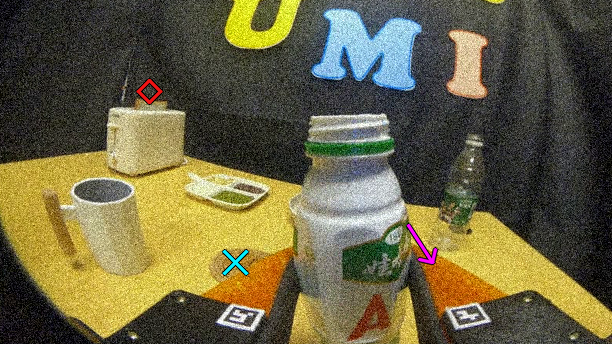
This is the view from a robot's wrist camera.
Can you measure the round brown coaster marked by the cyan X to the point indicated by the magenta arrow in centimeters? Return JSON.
{"answer_cm": 22.8}
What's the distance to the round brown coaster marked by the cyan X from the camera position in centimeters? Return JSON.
{"answer_cm": 27.1}
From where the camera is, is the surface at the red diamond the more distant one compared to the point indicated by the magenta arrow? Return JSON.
{"answer": true}
